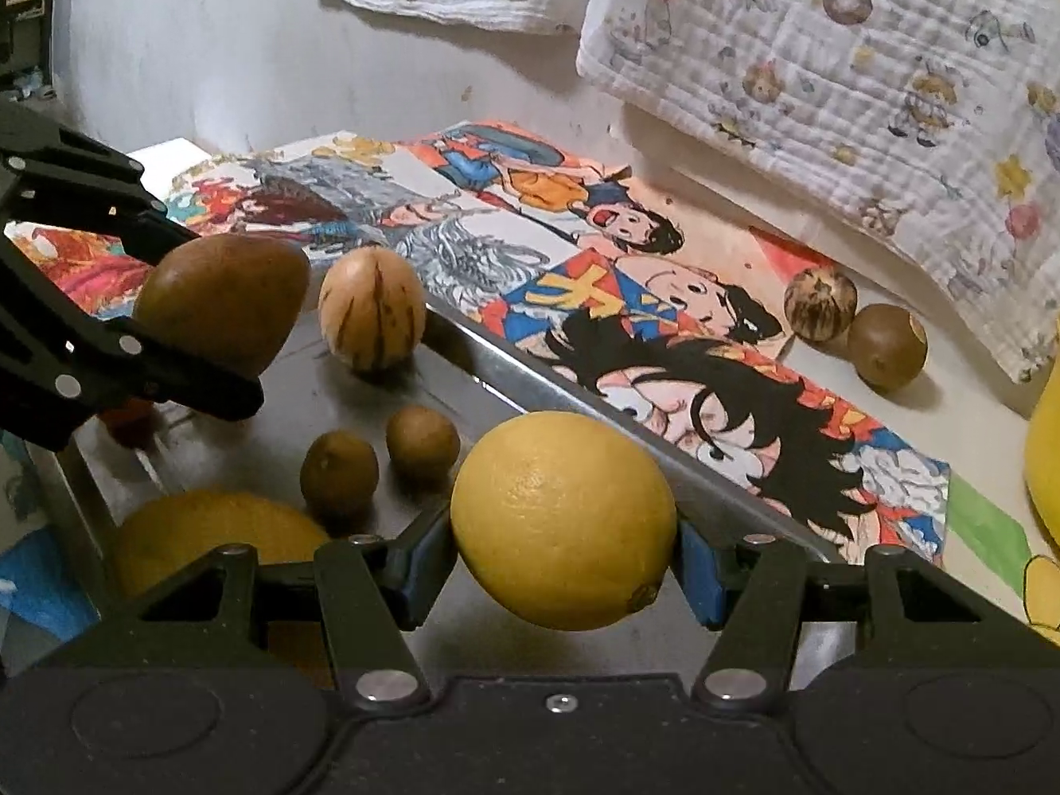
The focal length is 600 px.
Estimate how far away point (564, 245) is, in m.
0.389
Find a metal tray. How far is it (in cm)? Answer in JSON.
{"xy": [556, 379], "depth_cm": 26.2}
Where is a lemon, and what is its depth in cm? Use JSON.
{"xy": [564, 520], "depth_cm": 11.6}
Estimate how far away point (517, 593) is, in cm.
11.7
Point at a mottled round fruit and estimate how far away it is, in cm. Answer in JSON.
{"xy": [819, 294], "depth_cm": 35.5}
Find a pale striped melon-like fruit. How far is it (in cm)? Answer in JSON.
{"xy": [371, 320], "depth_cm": 23.4}
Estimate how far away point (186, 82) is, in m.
1.003
